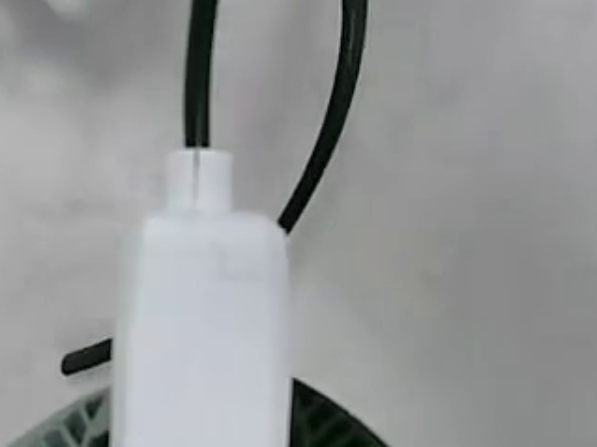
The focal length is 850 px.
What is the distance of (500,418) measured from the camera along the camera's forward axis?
0.18 m

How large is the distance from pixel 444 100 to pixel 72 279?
0.08 metres

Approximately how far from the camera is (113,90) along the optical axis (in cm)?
15.4

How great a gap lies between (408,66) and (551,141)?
0.097 ft

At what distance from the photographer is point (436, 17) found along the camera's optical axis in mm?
154

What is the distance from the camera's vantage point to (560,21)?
0.512ft

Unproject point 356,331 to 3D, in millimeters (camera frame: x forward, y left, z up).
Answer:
(170, -11, -21)

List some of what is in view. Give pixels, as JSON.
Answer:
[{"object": "black cord", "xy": [199, 15]}, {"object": "white cord-end block", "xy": [199, 296]}]

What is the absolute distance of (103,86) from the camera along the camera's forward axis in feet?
0.50

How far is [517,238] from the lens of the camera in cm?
16.7

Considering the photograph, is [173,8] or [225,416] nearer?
[225,416]

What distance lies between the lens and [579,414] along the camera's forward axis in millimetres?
178

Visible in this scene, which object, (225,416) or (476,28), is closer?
(225,416)

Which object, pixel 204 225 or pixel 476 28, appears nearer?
pixel 204 225

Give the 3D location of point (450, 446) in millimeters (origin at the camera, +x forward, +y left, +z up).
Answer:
(179, -31, -45)

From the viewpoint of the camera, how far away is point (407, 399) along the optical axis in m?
0.17

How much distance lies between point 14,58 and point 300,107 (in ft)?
0.17
